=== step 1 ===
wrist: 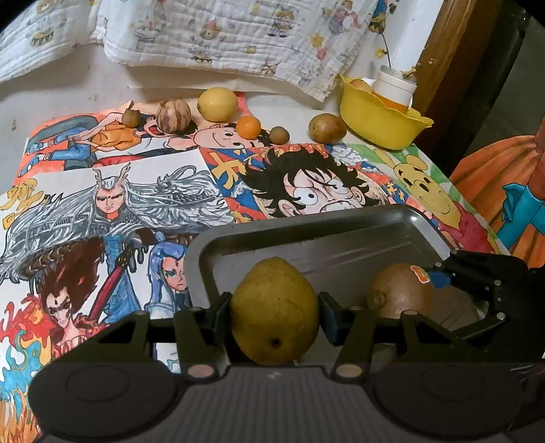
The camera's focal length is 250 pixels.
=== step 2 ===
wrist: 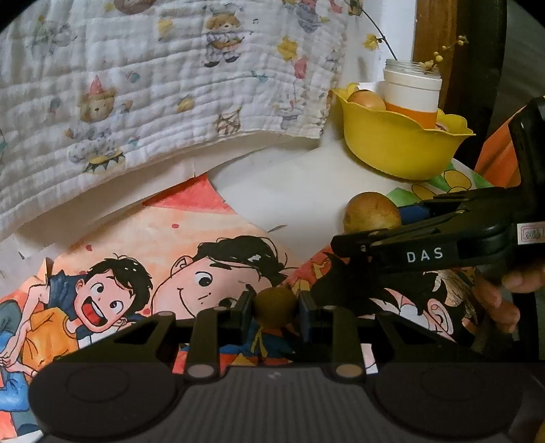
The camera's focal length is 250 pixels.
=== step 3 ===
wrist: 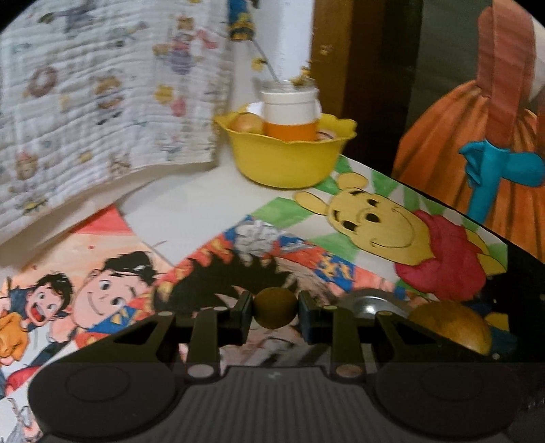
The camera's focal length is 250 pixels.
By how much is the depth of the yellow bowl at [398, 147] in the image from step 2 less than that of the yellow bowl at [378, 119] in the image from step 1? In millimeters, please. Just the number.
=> 135
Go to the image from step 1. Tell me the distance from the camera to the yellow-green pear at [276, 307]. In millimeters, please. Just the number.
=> 120
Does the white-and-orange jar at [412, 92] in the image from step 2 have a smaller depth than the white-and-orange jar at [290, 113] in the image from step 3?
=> Yep
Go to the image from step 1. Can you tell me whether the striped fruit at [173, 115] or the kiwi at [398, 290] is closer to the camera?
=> kiwi
